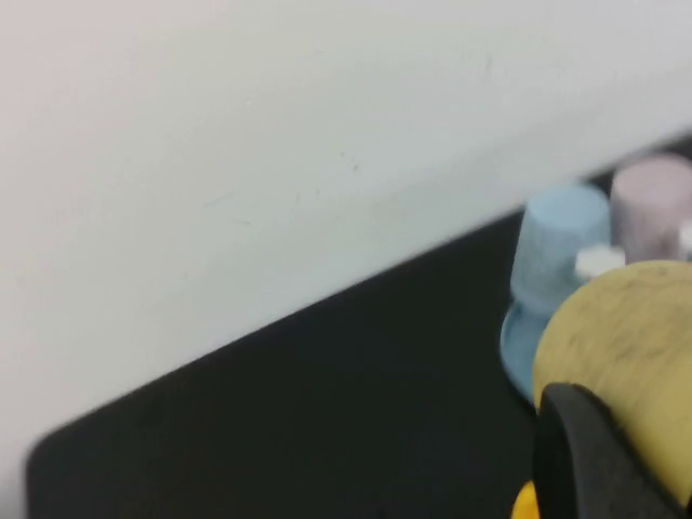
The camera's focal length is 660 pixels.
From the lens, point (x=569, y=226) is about 18.1in away.
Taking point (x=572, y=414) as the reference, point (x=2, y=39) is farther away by 13.1in.
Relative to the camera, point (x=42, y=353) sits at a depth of 22.8in.
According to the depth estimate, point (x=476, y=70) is 23.8in from the camera.
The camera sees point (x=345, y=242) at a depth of 25.8in.
